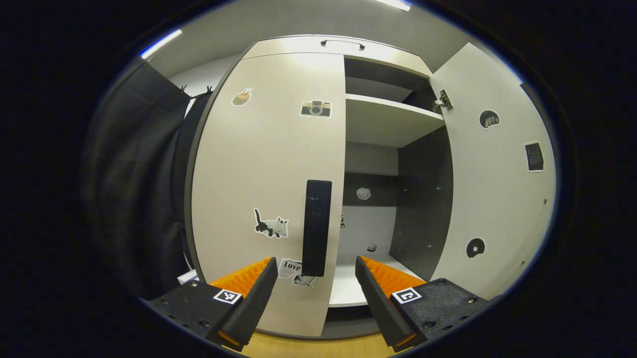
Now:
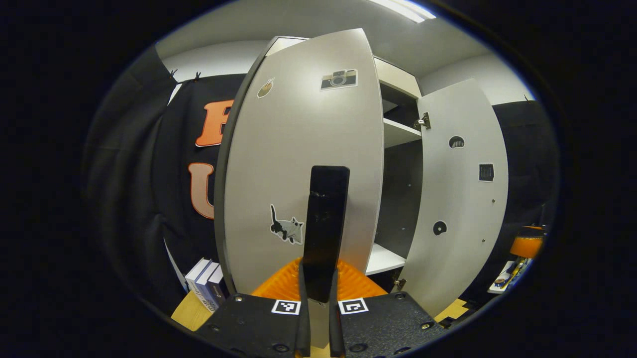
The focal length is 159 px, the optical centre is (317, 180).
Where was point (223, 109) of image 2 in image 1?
hidden
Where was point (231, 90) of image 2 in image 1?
hidden
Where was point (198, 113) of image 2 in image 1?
hidden
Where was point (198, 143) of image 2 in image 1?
hidden
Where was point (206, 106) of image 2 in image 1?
hidden
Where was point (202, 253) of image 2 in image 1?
hidden
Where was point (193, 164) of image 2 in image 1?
hidden
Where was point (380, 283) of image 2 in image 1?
hidden
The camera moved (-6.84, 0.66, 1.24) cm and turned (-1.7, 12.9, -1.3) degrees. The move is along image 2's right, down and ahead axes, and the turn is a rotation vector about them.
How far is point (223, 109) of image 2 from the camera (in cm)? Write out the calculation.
Same point in image 1: hidden, so can't triangulate
Estimated depth ≈ 32.8 cm
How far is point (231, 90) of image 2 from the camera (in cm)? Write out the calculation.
Same point in image 1: hidden, so can't triangulate
Estimated depth ≈ 33.6 cm
